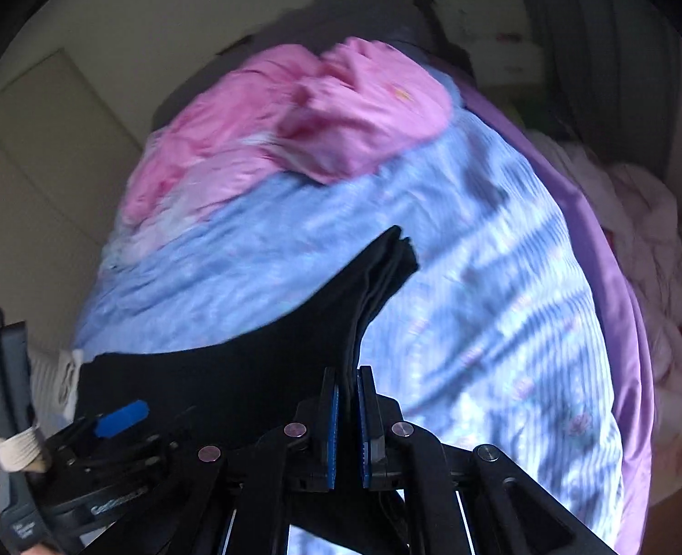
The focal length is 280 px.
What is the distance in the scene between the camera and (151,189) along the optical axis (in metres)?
0.658

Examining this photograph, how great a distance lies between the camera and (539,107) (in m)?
1.083

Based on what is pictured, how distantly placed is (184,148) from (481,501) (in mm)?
854

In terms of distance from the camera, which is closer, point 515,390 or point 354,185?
point 515,390

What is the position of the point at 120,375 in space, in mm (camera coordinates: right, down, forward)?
(-464, 193, 428)

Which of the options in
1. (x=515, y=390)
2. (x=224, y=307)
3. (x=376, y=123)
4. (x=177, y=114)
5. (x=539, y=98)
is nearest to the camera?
(x=515, y=390)

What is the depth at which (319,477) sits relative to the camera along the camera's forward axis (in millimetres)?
61

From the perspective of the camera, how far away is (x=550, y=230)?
0.807 feet

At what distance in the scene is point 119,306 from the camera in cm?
55.5

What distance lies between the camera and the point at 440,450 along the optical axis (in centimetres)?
6.3

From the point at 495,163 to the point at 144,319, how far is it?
0.686m

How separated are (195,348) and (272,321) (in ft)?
0.491

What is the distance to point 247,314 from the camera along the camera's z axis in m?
0.365

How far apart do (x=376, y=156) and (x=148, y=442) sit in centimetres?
42.2

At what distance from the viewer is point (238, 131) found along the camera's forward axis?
64.3cm

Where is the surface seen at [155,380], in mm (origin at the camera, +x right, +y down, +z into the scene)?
(-315, 166, 376)

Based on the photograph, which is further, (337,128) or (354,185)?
(354,185)
